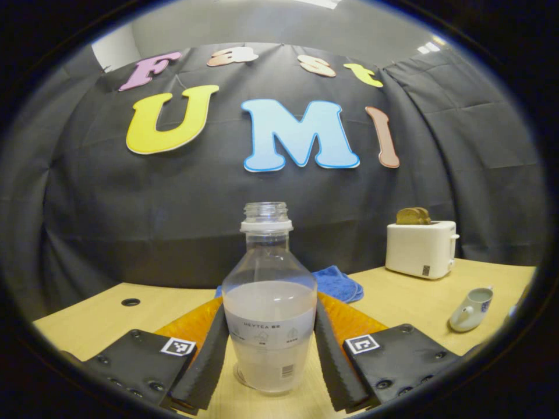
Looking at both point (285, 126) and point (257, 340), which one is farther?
point (285, 126)

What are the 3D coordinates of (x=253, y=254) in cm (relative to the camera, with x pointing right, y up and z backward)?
(-1.6, -3.1, -11.1)

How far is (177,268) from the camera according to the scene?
462 mm

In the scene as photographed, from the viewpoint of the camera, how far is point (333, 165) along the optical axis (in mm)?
560

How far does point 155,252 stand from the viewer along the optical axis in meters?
0.45

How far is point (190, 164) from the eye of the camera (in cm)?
48.3

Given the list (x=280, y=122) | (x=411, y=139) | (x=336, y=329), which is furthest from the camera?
(x=411, y=139)

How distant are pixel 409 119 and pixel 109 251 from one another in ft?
4.95

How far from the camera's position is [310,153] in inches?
21.58

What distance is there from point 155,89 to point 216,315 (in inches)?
34.87

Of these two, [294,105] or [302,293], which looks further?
[294,105]

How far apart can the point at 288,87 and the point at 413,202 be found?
0.74 m

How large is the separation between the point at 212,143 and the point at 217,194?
0.18 metres

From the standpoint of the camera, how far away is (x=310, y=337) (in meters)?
0.10

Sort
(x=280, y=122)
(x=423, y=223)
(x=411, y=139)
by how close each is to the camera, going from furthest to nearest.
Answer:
(x=411, y=139)
(x=280, y=122)
(x=423, y=223)

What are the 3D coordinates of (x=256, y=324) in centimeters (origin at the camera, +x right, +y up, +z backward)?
(-1.2, -7.4, -8.6)

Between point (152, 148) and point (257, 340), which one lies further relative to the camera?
point (152, 148)

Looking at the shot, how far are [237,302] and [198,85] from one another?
2.610 feet

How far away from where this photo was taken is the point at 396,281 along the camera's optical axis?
0.42m

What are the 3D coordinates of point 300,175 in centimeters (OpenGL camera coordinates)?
(6.2, 11.4, -53.6)

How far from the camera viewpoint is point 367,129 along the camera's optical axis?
0.62 m

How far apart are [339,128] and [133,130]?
0.74m

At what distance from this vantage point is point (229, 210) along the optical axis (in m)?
0.49
